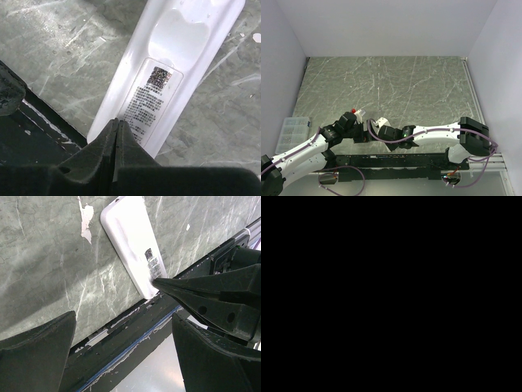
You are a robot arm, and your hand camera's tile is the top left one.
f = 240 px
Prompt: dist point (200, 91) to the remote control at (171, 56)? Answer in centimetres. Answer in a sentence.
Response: The Euclidean distance from point (200, 91) to the remote control at (171, 56) measures 4.1 centimeters.

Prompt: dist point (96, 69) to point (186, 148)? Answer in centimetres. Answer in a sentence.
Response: The Euclidean distance from point (96, 69) to point (186, 148) measures 8.7 centimeters.

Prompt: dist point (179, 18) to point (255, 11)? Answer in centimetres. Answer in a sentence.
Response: The Euclidean distance from point (179, 18) to point (255, 11) measures 5.1 centimeters.

